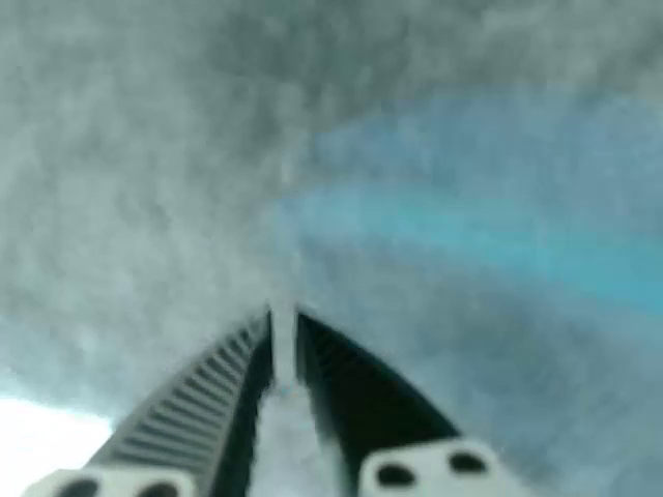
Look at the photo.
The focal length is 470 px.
Seen from the camera, the spot at x=536, y=300 lies at a depth of 185 millimetres.
From the viewpoint of this photo, the spot at x=244, y=314 is 187 millimetres away.
Along the camera's viewing axis, the spot at x=345, y=141 is 165 millimetres out.
The segment joining the spot at x=244, y=314 and the spot at x=345, y=141 has a length of 78 millimetres.
From the lens, the spot at x=136, y=193 is about 172 millimetres away.
